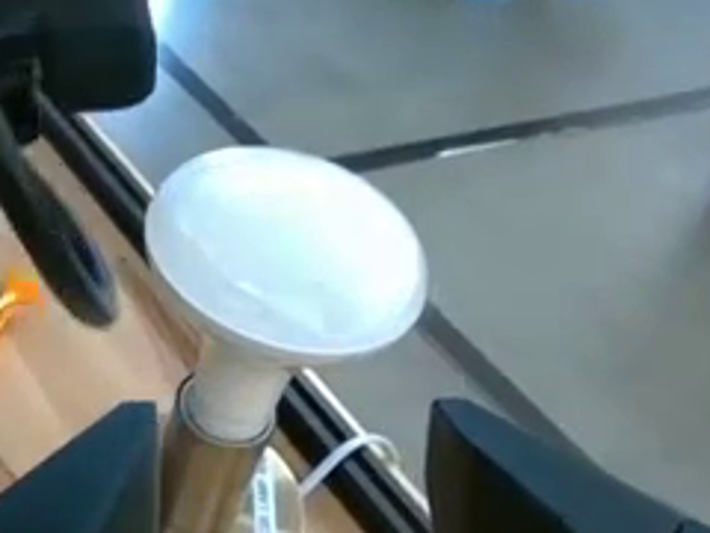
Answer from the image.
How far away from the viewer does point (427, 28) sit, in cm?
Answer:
About 319.7 cm
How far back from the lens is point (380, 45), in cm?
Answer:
About 299.2 cm
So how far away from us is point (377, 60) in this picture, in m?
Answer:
About 2.893 m
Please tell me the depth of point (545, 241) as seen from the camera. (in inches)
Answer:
About 94.7 in
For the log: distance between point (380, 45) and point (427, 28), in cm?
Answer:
About 27.6 cm
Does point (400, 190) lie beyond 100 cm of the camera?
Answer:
Yes
